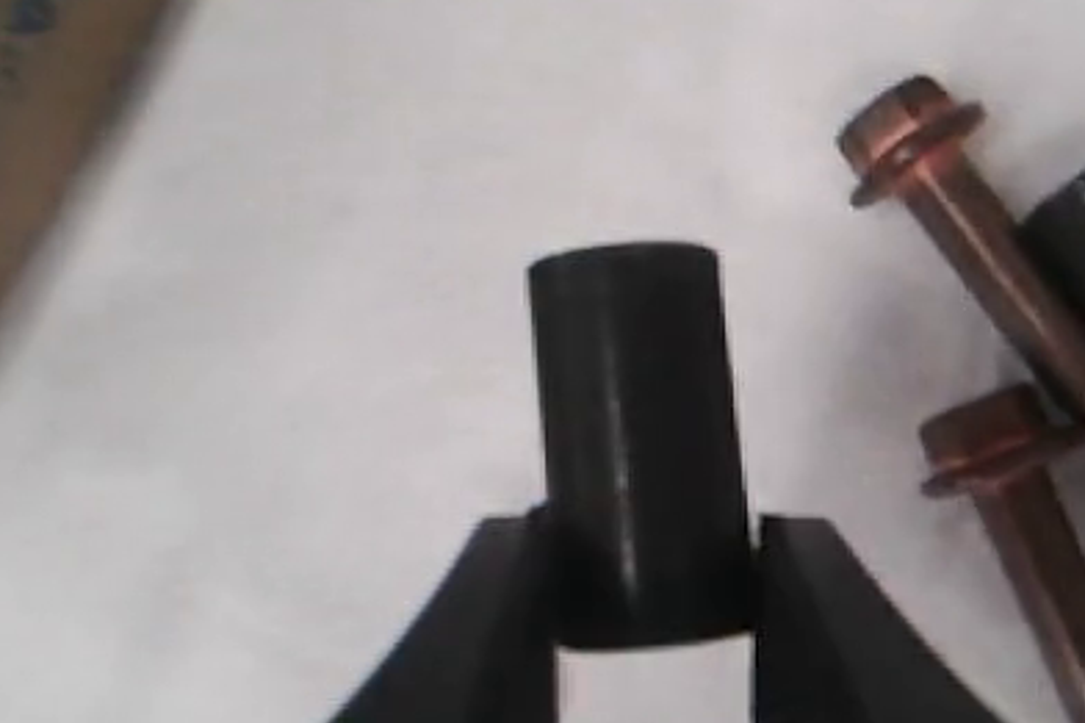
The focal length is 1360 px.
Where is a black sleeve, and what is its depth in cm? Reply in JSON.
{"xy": [637, 439], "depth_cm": 11.4}
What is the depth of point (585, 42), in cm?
20.1
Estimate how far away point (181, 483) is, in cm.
21.5
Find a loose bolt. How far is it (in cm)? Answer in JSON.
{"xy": [1053, 605], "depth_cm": 17.0}
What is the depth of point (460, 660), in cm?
9.0
